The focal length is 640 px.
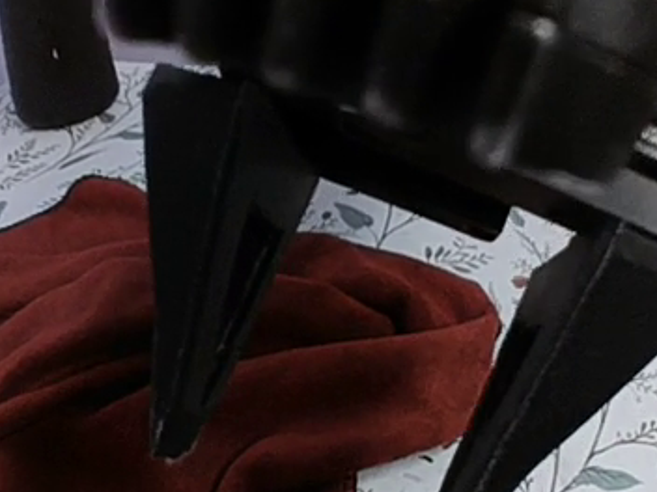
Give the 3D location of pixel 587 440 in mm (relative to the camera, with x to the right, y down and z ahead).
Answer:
(112, 83, 250)

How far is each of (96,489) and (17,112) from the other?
397 mm

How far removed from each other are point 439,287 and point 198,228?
0.679ft

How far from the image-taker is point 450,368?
0.251 metres

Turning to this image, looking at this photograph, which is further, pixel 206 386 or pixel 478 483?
pixel 206 386

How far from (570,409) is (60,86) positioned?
496 millimetres

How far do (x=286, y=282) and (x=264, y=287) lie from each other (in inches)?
4.97

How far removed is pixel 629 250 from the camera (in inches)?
3.61

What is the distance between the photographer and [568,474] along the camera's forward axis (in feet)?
0.776

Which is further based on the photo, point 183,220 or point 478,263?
point 478,263

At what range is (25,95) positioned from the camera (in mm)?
490

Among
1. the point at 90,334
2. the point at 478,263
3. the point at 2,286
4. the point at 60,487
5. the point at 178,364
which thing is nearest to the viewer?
the point at 178,364

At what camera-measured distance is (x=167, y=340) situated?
0.387 feet

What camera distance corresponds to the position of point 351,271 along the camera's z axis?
0.298 metres

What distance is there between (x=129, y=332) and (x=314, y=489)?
0.101 m

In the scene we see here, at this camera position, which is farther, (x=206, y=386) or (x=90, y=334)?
(x=90, y=334)

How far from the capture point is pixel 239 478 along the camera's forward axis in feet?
0.729

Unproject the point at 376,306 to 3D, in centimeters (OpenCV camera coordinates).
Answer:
(2.2, 2.8, 28.9)

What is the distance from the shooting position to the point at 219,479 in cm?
23.0

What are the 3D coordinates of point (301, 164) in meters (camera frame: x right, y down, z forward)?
(-0.006, -0.019, 0.150)

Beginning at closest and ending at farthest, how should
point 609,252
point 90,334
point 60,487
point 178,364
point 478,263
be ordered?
point 609,252 → point 178,364 → point 60,487 → point 90,334 → point 478,263

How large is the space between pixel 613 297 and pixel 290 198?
0.265ft

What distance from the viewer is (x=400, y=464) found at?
0.245 meters
